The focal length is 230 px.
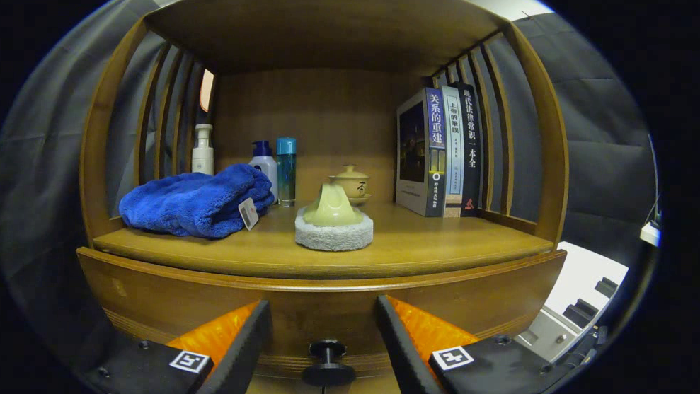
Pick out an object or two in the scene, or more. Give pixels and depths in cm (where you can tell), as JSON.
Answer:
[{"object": "pale green handle", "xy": [333, 220], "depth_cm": 20.6}, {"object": "wooden desk", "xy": [432, 248], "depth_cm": 21.1}, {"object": "lidded ceramic cup", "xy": [352, 183], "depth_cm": 44.3}, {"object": "folded plush blue towel", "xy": [194, 202], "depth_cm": 18.6}, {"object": "small dark round knob", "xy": [327, 361]}]

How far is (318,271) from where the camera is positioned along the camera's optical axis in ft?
0.540

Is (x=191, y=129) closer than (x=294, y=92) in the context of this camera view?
Yes

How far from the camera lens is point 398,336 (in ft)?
0.304

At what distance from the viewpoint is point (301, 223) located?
0.698 feet

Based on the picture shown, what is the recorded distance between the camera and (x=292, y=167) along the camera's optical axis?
0.440m

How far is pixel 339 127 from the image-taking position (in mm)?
527

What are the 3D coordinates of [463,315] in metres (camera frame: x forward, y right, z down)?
(0.155, 0.100, 0.111)

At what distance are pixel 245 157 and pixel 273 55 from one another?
29.2 centimetres

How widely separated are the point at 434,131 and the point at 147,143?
458 millimetres

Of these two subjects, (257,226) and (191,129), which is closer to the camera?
(257,226)

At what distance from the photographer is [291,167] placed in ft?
1.438

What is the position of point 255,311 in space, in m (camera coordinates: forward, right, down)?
(0.113, -0.055, 0.078)

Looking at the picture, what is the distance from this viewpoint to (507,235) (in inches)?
9.87

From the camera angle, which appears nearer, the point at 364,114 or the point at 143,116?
the point at 143,116

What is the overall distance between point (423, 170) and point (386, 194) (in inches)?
7.25

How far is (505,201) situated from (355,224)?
25.9 cm

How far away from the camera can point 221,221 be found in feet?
0.703
